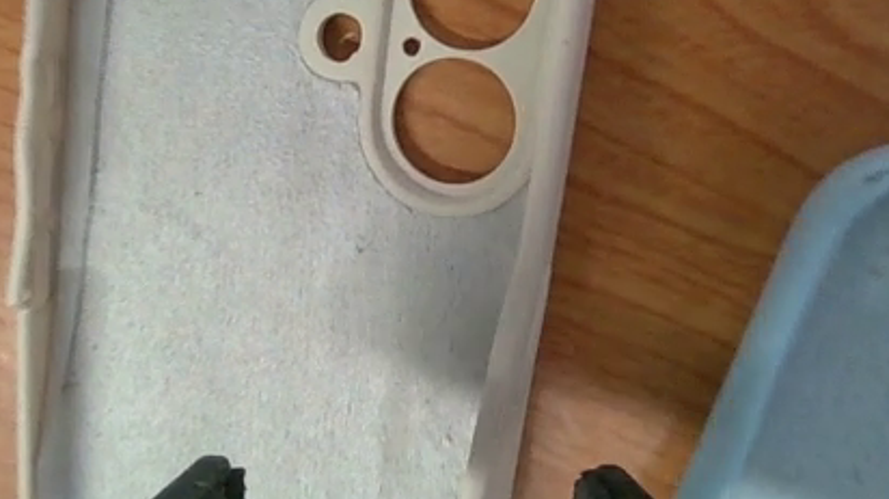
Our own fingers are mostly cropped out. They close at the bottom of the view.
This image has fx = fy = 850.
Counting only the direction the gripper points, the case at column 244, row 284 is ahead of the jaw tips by 4 cm.
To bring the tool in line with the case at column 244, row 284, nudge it left.
